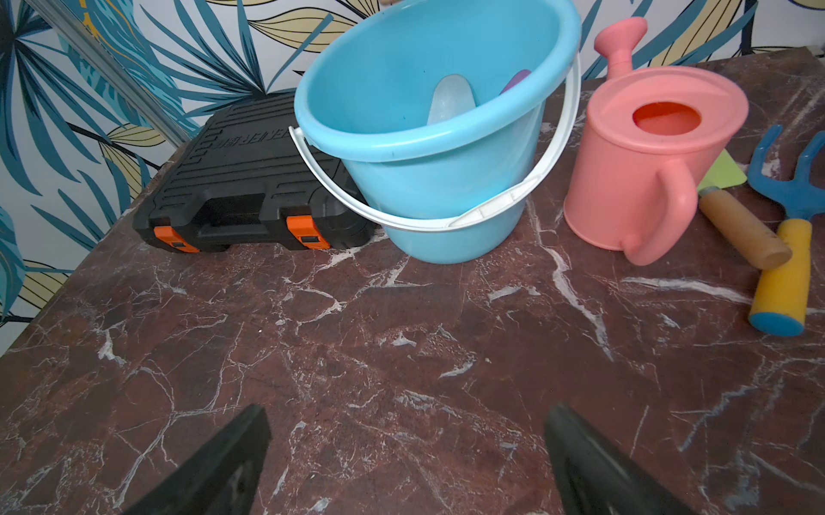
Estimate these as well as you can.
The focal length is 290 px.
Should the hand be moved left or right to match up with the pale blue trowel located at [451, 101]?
Right

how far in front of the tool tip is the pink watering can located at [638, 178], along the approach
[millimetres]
160 millimetres

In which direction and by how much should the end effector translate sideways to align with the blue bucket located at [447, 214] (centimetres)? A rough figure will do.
Right by 3 centimetres

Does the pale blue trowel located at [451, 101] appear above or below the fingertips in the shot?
Above

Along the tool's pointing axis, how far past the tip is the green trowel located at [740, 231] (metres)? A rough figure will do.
0.16 metres

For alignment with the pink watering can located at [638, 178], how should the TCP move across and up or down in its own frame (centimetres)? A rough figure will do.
Right by 18 centimetres, up by 4 centimetres

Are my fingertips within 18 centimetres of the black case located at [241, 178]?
No

